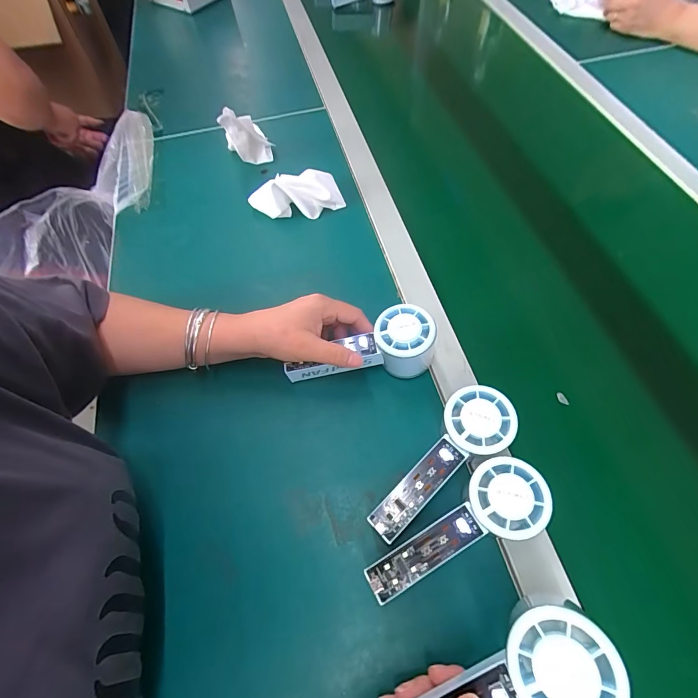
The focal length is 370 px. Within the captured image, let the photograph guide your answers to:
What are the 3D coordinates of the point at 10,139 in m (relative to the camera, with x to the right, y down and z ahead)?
(-0.565, -0.350, 0.623)

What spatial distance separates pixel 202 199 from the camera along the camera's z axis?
1.753ft

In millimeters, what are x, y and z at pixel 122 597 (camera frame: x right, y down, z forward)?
(-149, 164, 246)

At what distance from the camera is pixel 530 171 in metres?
1.35

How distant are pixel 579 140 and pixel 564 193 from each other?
195 millimetres

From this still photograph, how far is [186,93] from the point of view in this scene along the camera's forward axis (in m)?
1.05

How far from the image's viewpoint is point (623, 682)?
19.5cm

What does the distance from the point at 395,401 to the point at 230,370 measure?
0.587 feet

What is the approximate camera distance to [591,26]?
80.2cm

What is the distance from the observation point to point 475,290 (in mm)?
1778

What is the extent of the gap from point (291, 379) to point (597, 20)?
1.02 metres

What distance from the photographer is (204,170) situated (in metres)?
0.56

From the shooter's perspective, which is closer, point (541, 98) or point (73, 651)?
point (73, 651)

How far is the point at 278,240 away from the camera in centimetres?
49.6

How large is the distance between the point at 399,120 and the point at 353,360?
1.18 metres

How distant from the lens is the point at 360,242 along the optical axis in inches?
19.04

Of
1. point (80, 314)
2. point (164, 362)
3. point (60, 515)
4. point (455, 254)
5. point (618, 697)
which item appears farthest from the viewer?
point (455, 254)

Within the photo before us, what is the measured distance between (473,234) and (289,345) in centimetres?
153.5

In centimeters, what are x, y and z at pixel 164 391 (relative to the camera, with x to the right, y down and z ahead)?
(-19.5, 4.5, 39.3)

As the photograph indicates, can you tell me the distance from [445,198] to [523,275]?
48.9 cm

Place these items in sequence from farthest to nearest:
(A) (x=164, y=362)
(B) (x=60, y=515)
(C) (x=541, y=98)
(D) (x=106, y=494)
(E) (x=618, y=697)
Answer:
(C) (x=541, y=98) > (A) (x=164, y=362) > (D) (x=106, y=494) > (B) (x=60, y=515) > (E) (x=618, y=697)

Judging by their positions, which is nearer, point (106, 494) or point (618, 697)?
point (618, 697)

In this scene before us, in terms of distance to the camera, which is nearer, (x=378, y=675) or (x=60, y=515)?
(x=60, y=515)
